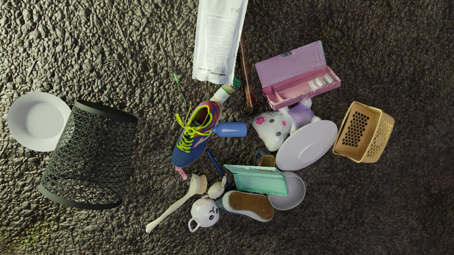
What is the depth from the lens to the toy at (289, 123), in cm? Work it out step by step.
Opposite edges: (258, 136), (311, 99)
Physical span across the view ≈ 20.5 cm
Apparent span = √((311 - 258)² + (136 - 99)²) = 65 px
Focal length ≈ 330 px
Depth = focal length × physical span / apparent span = 330 × 20.5 / 65 = 104.1 cm
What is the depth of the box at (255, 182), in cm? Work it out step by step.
Opposite edges: (225, 168), (284, 175)
Physical span across the view ≈ 18.7 cm
Apparent span = √((284 - 225)² + (175 - 168)²) = 59 px
Depth = focal length × physical span / apparent span = 330 × 18.7 / 59 = 104.6 cm
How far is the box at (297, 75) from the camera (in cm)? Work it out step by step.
Opposite edges: (263, 95), (332, 70)
Physical span across the view ≈ 23.3 cm
Apparent span = √((332 - 263)² + (95 - 70)²) = 73 px
Depth = focal length × physical span / apparent span = 330 × 23.3 / 73 = 105.3 cm
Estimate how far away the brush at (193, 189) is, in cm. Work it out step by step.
Opposite edges: (199, 175), (149, 233)
Physical span across the view ≈ 24.8 cm
Apparent span = √((199 - 149)² + (233 - 175)²) = 77 px
Depth = focal length × physical span / apparent span = 330 × 24.8 / 77 = 106.3 cm
